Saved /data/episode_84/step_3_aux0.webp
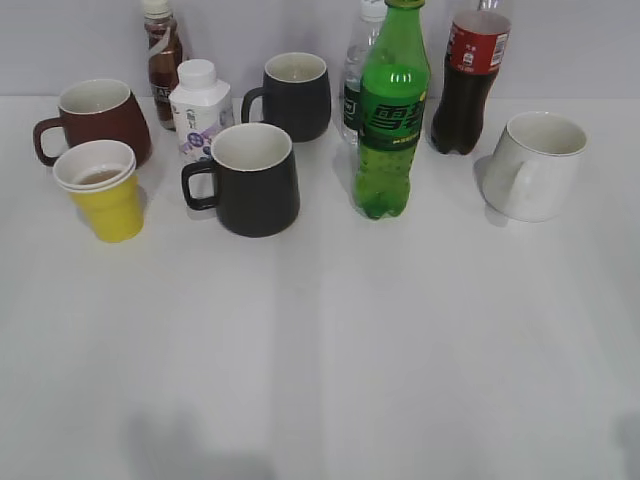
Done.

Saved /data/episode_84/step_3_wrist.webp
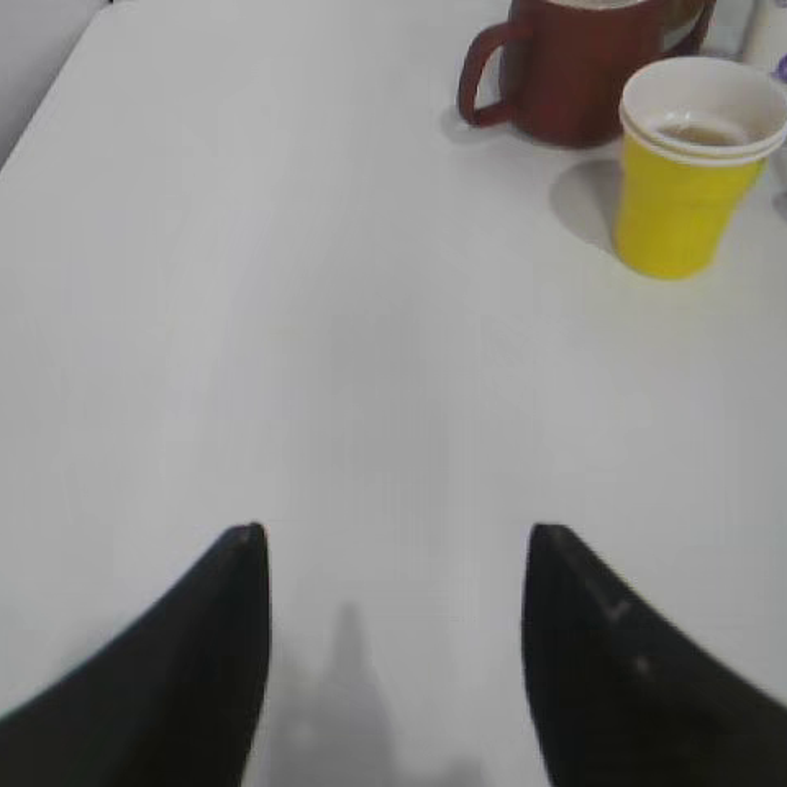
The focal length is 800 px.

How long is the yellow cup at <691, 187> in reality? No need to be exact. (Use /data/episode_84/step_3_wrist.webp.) 10 cm
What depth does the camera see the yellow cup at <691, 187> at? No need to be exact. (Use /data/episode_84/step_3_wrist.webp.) 35 cm
